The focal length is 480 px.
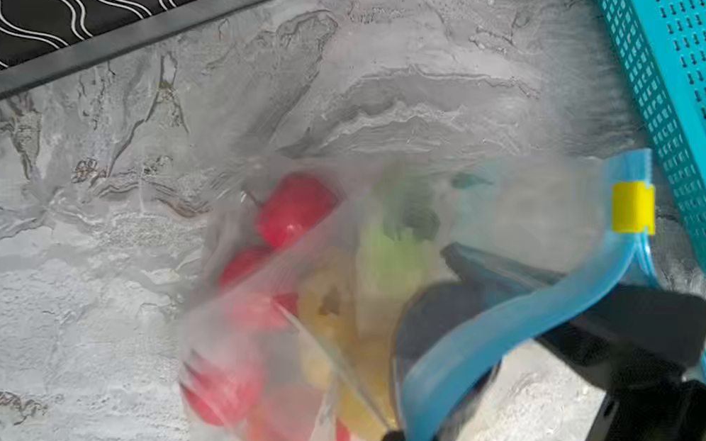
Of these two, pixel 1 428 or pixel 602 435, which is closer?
pixel 602 435

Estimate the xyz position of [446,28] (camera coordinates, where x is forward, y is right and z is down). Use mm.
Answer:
(408, 84, -160)

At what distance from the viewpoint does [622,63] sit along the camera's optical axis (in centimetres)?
37.6

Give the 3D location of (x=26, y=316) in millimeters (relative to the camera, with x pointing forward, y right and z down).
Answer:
(431, -259, 71)

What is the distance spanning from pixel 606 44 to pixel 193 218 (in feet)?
1.26

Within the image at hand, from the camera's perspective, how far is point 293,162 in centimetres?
41.4

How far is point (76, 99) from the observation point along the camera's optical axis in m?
0.45

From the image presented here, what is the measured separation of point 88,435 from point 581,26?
0.51 meters

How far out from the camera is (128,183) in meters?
0.43

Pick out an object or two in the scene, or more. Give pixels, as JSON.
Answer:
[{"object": "yellow slider", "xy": [631, 208]}]

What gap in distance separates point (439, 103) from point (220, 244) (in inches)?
8.44

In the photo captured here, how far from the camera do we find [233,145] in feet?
1.39

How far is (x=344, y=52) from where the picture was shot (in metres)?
0.42

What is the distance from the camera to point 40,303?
43.1cm

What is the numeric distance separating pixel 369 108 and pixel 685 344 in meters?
0.32

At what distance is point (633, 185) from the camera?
122 millimetres

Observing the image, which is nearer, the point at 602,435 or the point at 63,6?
the point at 602,435

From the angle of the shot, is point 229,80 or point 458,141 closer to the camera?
point 458,141
